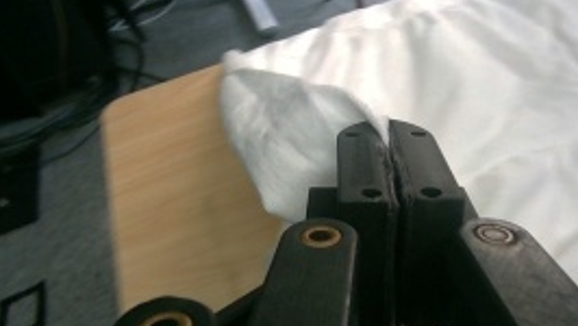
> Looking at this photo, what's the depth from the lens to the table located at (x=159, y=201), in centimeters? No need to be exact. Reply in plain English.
Around 43 cm.
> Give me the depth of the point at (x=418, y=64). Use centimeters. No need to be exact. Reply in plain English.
Looks like 46 cm.
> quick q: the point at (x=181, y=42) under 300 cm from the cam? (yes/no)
Yes
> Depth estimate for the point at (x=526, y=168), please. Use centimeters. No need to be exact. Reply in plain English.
The camera is 36 cm from the point at (x=526, y=168).
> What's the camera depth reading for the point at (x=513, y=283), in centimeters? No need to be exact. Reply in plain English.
About 6 cm from the camera.
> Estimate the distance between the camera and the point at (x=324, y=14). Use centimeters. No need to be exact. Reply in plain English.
Looks like 172 cm.
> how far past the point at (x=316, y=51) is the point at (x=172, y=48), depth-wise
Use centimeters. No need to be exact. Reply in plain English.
My estimate is 125 cm.
